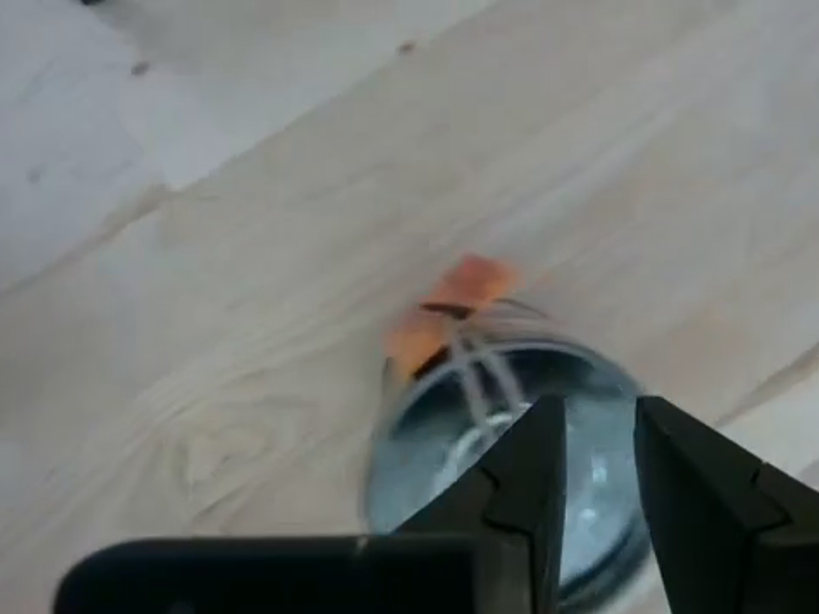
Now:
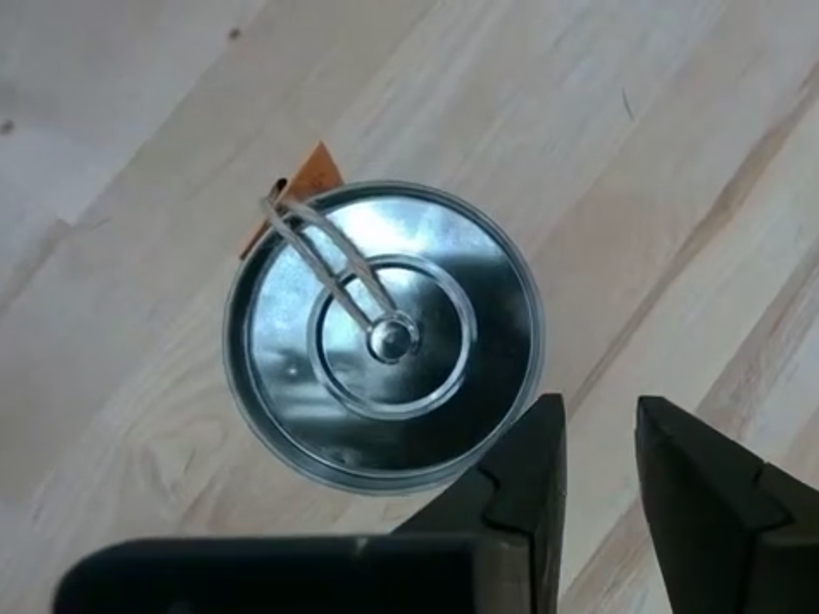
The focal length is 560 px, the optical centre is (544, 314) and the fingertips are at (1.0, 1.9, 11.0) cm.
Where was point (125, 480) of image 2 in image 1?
[149, 464]
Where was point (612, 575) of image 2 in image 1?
out of view
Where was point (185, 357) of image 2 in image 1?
[251, 361]
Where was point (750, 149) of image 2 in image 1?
out of view
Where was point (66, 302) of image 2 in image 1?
[145, 270]
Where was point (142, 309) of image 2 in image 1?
[223, 300]
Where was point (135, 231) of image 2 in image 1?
[239, 218]
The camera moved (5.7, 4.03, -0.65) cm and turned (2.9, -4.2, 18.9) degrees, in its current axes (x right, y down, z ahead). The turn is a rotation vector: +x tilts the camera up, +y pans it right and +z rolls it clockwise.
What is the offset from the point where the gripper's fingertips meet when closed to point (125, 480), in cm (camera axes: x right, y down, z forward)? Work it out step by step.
Match in image 1: (149, 464)
Lens distortion: small
Corrected for the turn = (149, 464) rotated by (-2.9, 4.2, -18.9) degrees = (271, 598)
Disparity in x = 271 − 125 = 146 px
Pixels from centre = 271 − 544 = -273 px
Depth = (focal length × move right − pixels from centre × move ahead) ÷ disparity = (560 × 5.7 − (-273) × (-0.65)) ÷ 146 = (3192 − 177.45) ÷ 146 = 3014.55 ÷ 146 = 20.6 cm
Right of the camera ≈ -15.6 cm
Down from the camera ≈ 6.2 cm
From the fingertips = (right, down, depth) − fingertips = (-15.6, 6.2, 20.6) − (1.0, 1.9, 11.0) = (-16.6, 4.3, 9.6) cm
Between the fingers? no
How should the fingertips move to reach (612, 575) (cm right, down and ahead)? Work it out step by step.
Match in image 1: out of view, so can't triangulate
Depth by eye ≈ 23.7 cm
Right of the camera = (x − centre x) × depth ÷ focal length = (612 − 544) × 23.7 ÷ 560 = 2.9 cm
Down from the camera = (y − centre y) × depth ÷ focal length = (575 − 314) × 23.7 ÷ 560 = 11.0 cm
From the fingertips = (right, down, depth) − fingertips = (2.9, 11.0, 23.7) − (1.0, 1.9, 11.0) = (1.9, 9.1, 12.7) cm
Between the fingers? no
